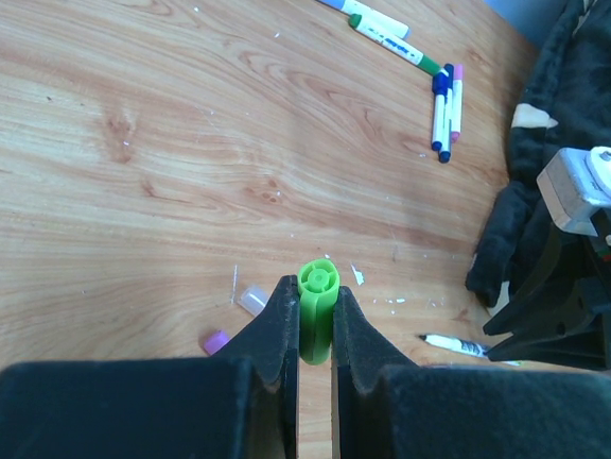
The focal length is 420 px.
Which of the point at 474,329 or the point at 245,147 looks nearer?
the point at 245,147

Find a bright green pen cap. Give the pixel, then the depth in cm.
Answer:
[317, 283], 11.8 cm

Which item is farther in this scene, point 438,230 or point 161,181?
point 438,230

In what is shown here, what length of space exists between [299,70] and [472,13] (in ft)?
1.358

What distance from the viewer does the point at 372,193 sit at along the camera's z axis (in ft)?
1.056

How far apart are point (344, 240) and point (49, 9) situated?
210 millimetres

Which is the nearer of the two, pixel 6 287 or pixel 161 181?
pixel 6 287

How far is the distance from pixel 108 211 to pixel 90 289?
3.8 centimetres

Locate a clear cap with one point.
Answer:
(252, 299)

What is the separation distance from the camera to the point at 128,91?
229 millimetres

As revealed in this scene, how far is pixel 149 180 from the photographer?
0.218m

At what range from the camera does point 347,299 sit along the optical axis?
12.4 centimetres

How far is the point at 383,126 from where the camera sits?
1.186 ft

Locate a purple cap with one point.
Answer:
[215,341]

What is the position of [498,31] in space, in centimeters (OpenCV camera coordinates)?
(30.0, -30.8, 63.7)

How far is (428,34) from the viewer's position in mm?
479

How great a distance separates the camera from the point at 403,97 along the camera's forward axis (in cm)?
39.9

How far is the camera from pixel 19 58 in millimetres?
201

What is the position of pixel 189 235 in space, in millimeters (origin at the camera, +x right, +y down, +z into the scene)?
(-61, 3, 221)

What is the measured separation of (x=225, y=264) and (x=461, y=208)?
0.260 metres
